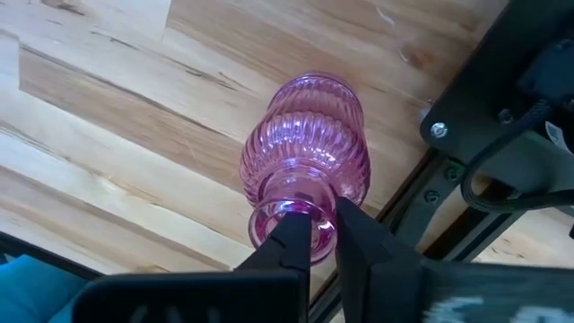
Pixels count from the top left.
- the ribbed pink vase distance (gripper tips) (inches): 0.7
